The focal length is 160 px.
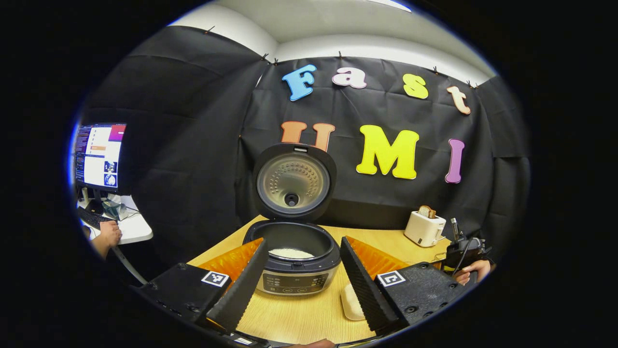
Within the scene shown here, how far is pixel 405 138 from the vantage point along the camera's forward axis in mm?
658

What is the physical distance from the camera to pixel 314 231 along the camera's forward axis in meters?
0.370

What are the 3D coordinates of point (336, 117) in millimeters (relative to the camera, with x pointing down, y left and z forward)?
(-362, -160, 783)

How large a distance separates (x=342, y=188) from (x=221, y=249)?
618 millimetres

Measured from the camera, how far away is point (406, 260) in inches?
15.45

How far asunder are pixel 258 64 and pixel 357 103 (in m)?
0.854

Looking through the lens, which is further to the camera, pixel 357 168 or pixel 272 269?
pixel 357 168

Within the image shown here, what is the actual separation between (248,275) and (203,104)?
95.1cm

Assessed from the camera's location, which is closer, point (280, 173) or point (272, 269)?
point (272, 269)

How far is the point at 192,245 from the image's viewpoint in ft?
2.150

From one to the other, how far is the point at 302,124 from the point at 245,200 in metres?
0.623

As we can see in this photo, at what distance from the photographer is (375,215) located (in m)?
0.719

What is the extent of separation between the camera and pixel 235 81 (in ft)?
2.492

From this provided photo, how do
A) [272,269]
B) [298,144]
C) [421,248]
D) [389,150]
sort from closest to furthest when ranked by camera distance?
1. [272,269]
2. [298,144]
3. [421,248]
4. [389,150]

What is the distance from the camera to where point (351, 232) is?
68.9 cm

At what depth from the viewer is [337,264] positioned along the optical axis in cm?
22.7

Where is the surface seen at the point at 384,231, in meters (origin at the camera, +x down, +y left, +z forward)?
(0.338, -0.412, 0.697)

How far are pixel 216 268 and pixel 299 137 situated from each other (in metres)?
0.826

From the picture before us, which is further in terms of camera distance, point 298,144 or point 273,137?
point 273,137

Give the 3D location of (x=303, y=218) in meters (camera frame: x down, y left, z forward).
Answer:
(0.137, 0.009, 0.417)

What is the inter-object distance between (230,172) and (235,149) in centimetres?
16.5

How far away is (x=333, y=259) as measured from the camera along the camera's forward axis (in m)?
0.239

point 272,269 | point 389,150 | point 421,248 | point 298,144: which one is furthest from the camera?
point 389,150
